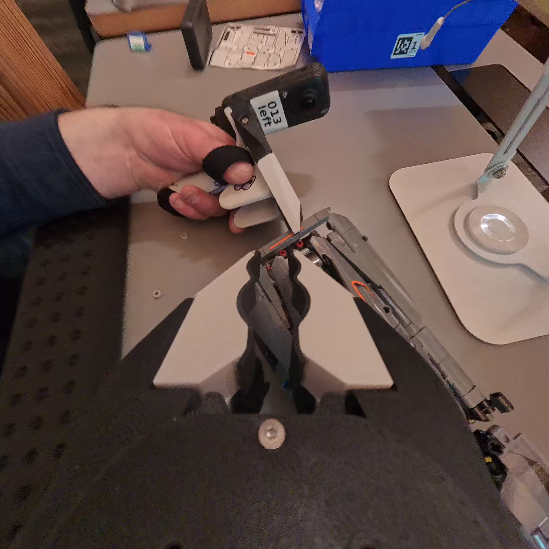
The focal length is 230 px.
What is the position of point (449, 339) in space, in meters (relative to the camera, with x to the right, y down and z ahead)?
(0.168, 0.062, 0.221)

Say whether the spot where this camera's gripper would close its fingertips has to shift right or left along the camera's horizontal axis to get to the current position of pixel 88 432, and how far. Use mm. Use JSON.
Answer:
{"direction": "left", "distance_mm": 43}

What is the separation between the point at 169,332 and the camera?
7.8cm

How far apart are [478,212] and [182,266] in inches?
13.42

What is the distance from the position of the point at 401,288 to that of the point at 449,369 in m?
0.059

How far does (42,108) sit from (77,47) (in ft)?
7.776

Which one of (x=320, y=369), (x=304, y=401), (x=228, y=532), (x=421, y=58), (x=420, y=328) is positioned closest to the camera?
(x=228, y=532)

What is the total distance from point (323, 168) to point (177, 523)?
34.0 cm

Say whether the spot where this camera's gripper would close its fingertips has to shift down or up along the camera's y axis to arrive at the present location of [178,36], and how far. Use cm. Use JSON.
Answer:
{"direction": "up", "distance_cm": 45.4}

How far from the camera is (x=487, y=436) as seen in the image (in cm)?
14.6

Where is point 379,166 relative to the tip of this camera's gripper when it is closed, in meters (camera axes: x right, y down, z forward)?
(0.141, -0.131, 0.158)

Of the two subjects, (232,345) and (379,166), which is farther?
(379,166)

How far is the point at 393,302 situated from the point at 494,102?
424 millimetres

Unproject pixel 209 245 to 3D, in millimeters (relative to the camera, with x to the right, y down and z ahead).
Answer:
(-76, -34, 269)

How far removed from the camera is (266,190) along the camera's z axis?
18.4 centimetres

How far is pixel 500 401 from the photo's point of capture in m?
0.138

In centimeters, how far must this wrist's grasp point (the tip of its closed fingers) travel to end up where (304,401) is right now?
12.7

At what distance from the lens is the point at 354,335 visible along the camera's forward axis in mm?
78

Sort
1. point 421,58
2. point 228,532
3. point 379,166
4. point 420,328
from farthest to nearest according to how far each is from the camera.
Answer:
point 421,58 → point 379,166 → point 420,328 → point 228,532

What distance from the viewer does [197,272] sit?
0.256 meters

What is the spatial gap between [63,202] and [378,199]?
0.349 metres

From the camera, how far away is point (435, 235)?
10.33 inches

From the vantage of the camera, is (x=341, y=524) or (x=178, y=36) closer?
(x=341, y=524)

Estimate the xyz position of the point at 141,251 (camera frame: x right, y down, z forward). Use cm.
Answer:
(-15.5, -2.7, 26.8)

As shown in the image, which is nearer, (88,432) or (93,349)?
(88,432)

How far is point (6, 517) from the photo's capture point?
0.161m

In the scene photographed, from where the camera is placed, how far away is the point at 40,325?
0.705 feet
